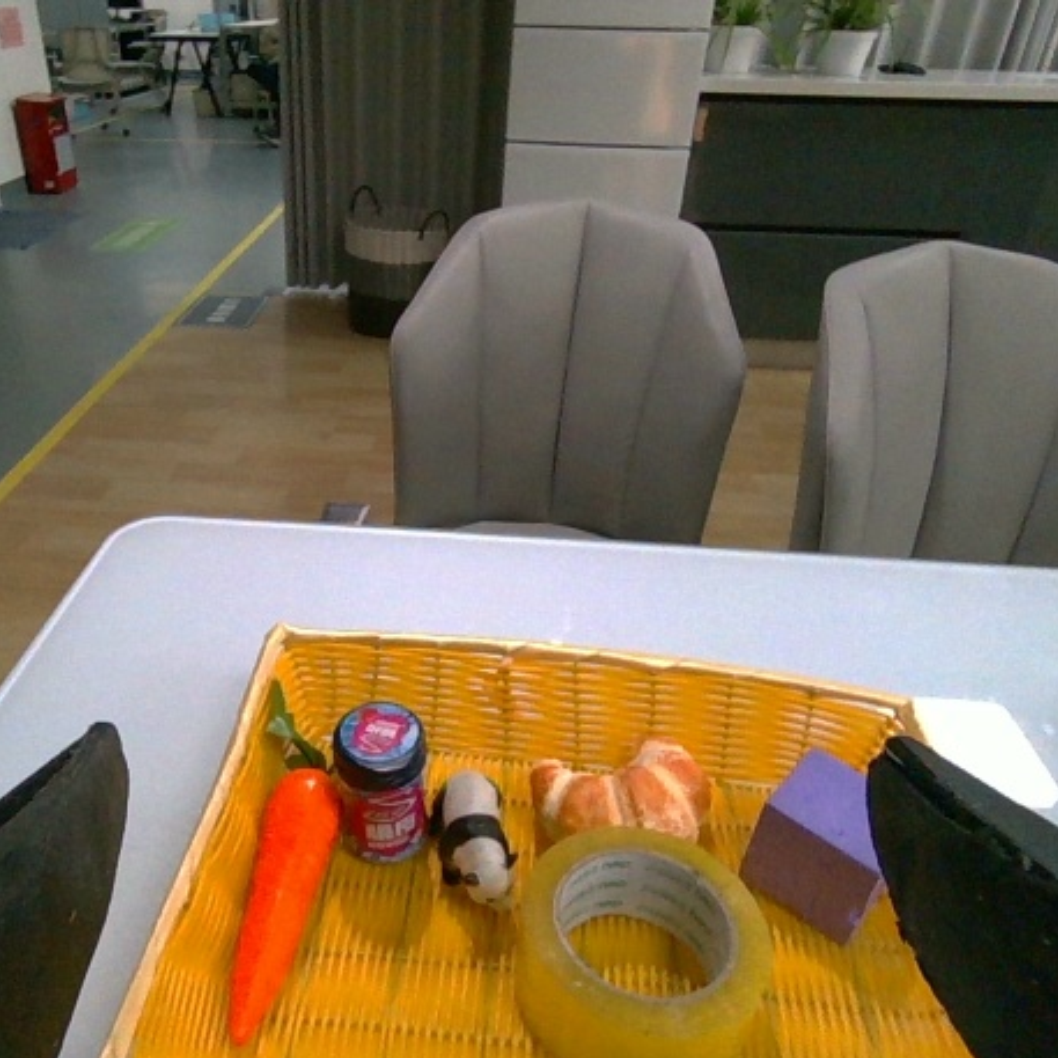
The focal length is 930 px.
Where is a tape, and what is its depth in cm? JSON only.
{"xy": [644, 1047], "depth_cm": 36.9}
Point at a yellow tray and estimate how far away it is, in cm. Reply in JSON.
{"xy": [392, 1017], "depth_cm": 41.9}
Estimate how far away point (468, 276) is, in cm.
113.3
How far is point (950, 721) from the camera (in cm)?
60.7
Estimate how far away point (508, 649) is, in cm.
55.0
